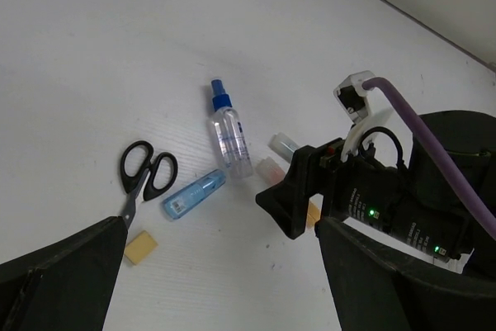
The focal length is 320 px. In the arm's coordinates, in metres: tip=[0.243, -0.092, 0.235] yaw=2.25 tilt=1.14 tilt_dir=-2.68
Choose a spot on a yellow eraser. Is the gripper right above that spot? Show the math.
Yellow eraser: pixel (141, 247)
Spot straight below the gripper: (143, 240)
Gap right in the picture: about -0.001 m
Gap up in the picture: about -0.007 m
Picture right, in the arm's axes = (cos(yaw), sin(yaw)) = (cos(2.25), sin(2.25)) = (-0.628, 0.778)
Picture up, in the arm's axes = (-sin(yaw), cos(yaw)) = (-0.778, -0.628)
Move = gap right * picture right + gap up * picture up = -0.001 * (-0.628, 0.778) + (-0.007) * (-0.778, -0.628) = (0.006, 0.004) m
Goal = tip + move = (0.243, -0.092) + (0.006, 0.004) = (0.249, -0.088) m
Distance to move = sqrt(0.006^2 + 0.004^2) = 0.007 m
Lined up (within 0.02 m)? 0.007 < 0.02, so yes
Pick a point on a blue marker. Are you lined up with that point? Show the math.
Blue marker: pixel (185, 200)
Spot straight below the gripper: (143, 240)
Gap right in the picture: about 0.043 m
Gap up in the picture: about 0.046 m
Picture right, in the arm's axes = (cos(yaw), sin(yaw)) = (cos(2.25), sin(2.25)) = (-0.628, 0.778)
Picture up, in the arm's axes = (-sin(yaw), cos(yaw)) = (-0.778, -0.628)
Move = gap right * picture right + gap up * picture up = 0.043 * (-0.628, 0.778) + 0.046 * (-0.778, -0.628) = (-0.063, 0.005) m
Goal = tip + move = (0.243, -0.092) + (-0.063, 0.005) = (0.180, -0.087) m
Distance to move = sqrt((-0.063)^2 + 0.005^2) = 0.063 m
Lined up (within 0.02 m)? 0.063 >= 0.02, so no
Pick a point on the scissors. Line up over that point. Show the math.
Scissors: pixel (134, 183)
Spot straight below the gripper: (143, 240)
Gap right in the picture: about -0.013 m
Gap up in the picture: about 0.062 m
Picture right, in the arm's axes = (cos(yaw), sin(yaw)) = (cos(2.25), sin(2.25)) = (-0.628, 0.778)
Picture up, in the arm's axes = (-sin(yaw), cos(yaw)) = (-0.778, -0.628)
Move = gap right * picture right + gap up * picture up = -0.013 * (-0.628, 0.778) + 0.062 * (-0.778, -0.628) = (-0.040, -0.049) m
Goal = tip + move = (0.243, -0.092) + (-0.040, -0.049) = (0.203, -0.141) m
Distance to move = sqrt((-0.040)^2 + (-0.049)^2) = 0.063 m
Lined up before the move (within 0.02 m)? 0.063 >= 0.02, so no
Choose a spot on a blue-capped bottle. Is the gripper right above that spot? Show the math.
Blue-capped bottle: pixel (229, 144)
Spot straight below the gripper: (143, 240)
Gap right in the picture: about 0.093 m
Gap up in the picture: about 0.117 m
Picture right, in the arm's axes = (cos(yaw), sin(yaw)) = (cos(2.25), sin(2.25)) = (-0.628, 0.778)
Picture up, in the arm's axes = (-sin(yaw), cos(yaw)) = (-0.778, -0.628)
Move = gap right * picture right + gap up * picture up = 0.093 * (-0.628, 0.778) + 0.117 * (-0.778, -0.628) = (-0.149, -0.001) m
Goal = tip + move = (0.243, -0.092) + (-0.149, -0.001) = (0.094, -0.093) m
Distance to move = sqrt((-0.149)^2 + (-0.001)^2) = 0.149 m
Lined up (within 0.02 m)? 0.149 >= 0.02, so no
